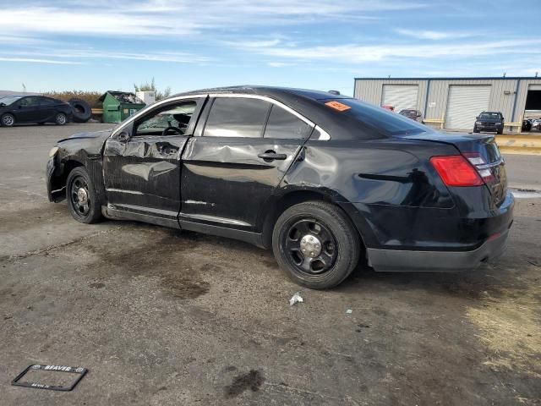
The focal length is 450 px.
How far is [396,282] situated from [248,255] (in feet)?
4.71

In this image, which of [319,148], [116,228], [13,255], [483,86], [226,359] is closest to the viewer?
[226,359]

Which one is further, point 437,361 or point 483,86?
point 483,86

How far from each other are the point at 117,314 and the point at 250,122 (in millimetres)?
1886

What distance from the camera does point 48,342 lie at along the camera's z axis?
2793mm

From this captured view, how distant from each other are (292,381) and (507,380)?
3.88ft

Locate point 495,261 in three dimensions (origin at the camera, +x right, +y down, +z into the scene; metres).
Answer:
(2.15, 0.56, 4.32)

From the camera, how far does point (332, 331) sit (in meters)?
2.99

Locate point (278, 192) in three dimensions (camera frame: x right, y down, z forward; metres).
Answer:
(0.06, -0.08, 3.61)

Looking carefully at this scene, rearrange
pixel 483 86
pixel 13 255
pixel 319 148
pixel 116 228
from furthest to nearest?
pixel 483 86 > pixel 116 228 > pixel 13 255 > pixel 319 148

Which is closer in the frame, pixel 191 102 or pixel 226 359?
pixel 226 359

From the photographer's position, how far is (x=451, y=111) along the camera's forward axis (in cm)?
4028

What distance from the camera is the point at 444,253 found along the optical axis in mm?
3154

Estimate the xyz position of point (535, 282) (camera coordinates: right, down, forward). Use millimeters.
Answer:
(2263, 675, 3855)

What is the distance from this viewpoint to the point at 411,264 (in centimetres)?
326

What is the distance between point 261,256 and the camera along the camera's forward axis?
4406mm

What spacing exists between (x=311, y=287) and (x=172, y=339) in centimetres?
122

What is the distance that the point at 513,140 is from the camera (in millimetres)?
22375

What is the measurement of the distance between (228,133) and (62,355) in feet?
7.20

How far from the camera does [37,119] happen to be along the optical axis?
21.3 meters

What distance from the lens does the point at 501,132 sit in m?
29.8

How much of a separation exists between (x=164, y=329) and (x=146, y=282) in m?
0.82
